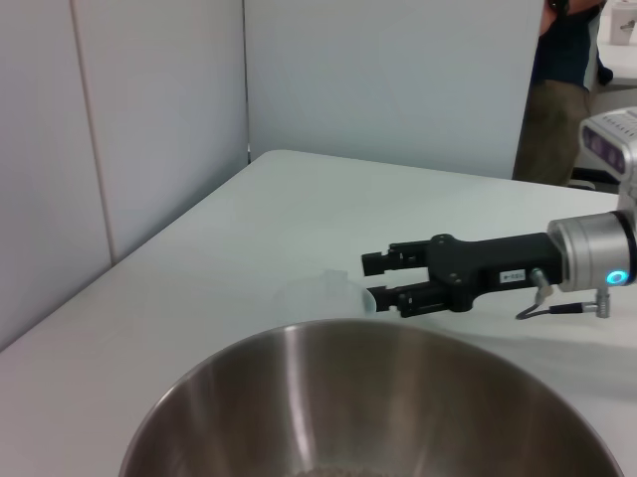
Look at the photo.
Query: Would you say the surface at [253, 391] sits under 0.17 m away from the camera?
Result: No
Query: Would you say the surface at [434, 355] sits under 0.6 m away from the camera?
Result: Yes
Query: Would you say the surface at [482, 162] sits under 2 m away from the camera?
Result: Yes
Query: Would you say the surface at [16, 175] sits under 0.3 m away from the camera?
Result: No
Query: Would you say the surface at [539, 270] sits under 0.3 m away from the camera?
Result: No
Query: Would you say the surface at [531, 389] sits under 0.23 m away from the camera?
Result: No
